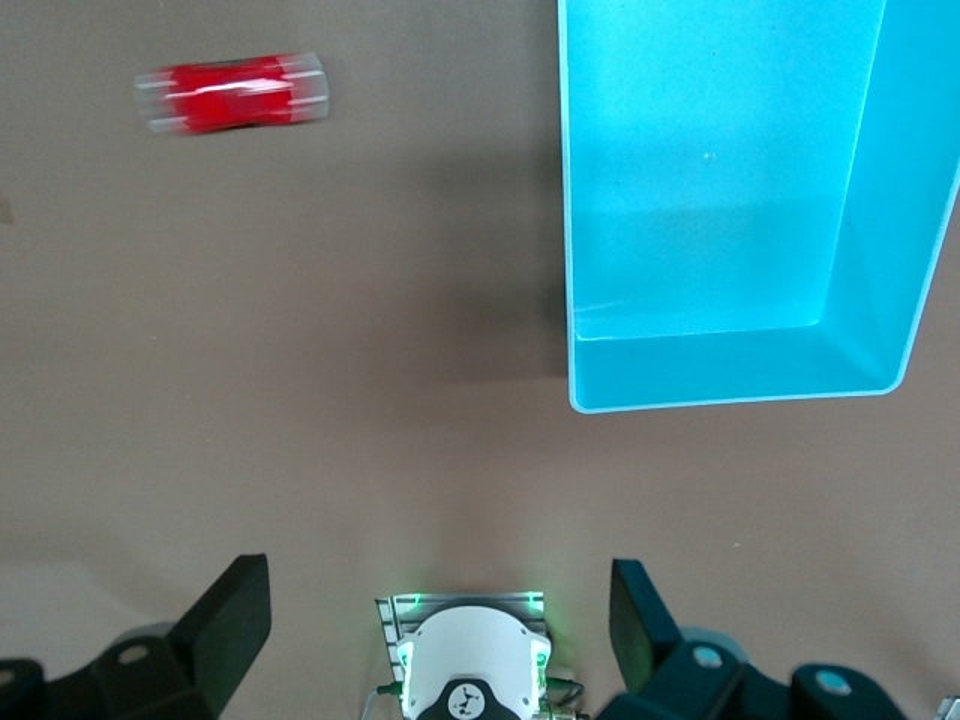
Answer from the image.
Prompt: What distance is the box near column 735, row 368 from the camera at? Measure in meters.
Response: 0.469 meters.

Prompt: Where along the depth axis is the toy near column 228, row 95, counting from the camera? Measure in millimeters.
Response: 428 millimeters.

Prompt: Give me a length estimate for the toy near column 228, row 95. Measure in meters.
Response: 0.146 meters.

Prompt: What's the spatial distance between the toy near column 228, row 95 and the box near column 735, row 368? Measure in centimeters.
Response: 44.5 centimeters.

